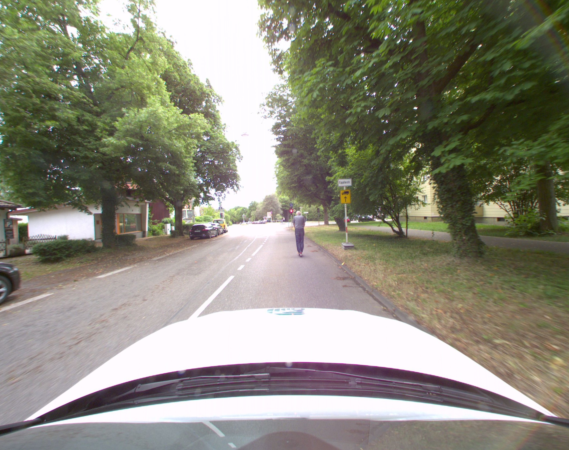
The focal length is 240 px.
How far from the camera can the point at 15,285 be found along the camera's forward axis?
16.1ft

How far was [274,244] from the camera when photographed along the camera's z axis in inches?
574

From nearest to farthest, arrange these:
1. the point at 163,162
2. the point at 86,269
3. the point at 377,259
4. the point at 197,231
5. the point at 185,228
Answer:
the point at 377,259, the point at 86,269, the point at 163,162, the point at 197,231, the point at 185,228

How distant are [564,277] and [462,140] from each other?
304 centimetres

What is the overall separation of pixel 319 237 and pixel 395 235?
16.5ft

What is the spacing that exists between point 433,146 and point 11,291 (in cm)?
962

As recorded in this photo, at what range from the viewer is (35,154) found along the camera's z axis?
8742 millimetres

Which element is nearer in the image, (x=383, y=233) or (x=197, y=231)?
(x=383, y=233)

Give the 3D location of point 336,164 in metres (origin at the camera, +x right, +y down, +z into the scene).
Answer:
(2.12, -2.43, 9.49)

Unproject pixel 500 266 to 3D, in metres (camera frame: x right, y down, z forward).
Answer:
(4.66, 0.88, 5.15)

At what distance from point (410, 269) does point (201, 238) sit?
67.2 ft

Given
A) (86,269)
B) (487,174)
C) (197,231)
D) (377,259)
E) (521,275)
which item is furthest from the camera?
(197,231)

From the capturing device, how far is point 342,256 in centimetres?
826

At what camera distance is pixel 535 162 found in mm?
3502

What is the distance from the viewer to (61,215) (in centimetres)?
2019

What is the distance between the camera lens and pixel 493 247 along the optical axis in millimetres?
7875

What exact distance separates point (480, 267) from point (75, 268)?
12473 millimetres

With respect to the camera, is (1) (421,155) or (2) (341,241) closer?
(1) (421,155)

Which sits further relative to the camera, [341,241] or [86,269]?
[341,241]

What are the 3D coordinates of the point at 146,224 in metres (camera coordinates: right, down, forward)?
(-15.33, -0.10, 26.15)

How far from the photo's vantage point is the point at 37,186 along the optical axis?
909cm

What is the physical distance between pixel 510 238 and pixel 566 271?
6891 mm

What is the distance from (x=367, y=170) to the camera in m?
12.3
